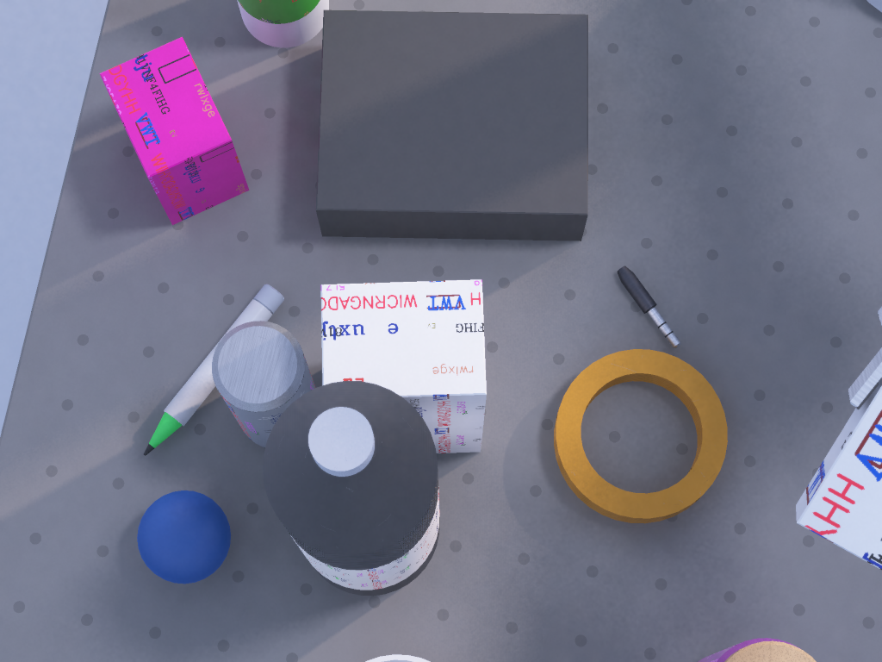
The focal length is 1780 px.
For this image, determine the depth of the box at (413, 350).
I'd estimate 95.7 cm.

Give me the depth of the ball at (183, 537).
It's 106.2 cm away.

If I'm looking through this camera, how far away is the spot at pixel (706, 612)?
The camera is 110.6 cm from the spot at pixel (706, 612).

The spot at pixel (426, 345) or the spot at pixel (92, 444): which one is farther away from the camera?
The spot at pixel (92, 444).

